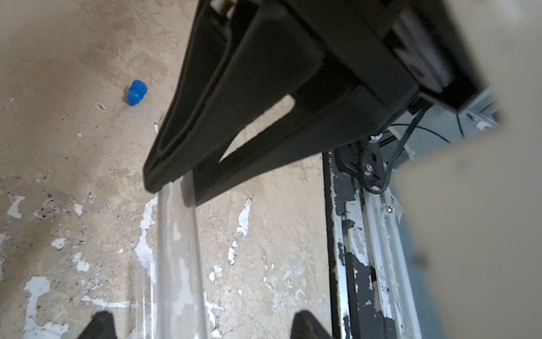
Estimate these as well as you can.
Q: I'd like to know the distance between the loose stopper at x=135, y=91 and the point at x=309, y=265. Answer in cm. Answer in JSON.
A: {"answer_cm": 22.3}
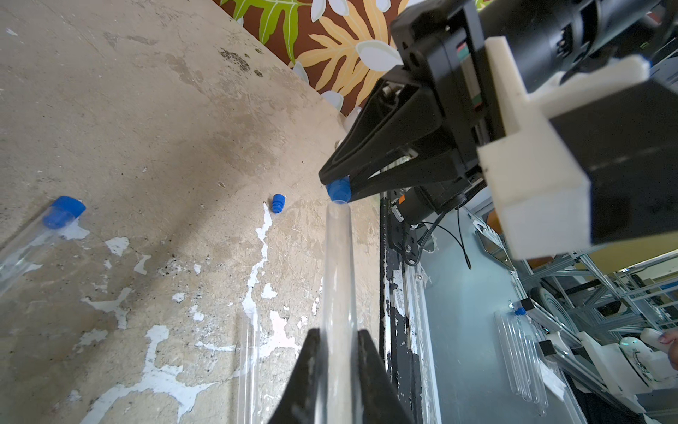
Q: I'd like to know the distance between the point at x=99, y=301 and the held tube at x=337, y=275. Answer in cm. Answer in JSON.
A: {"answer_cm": 17.9}
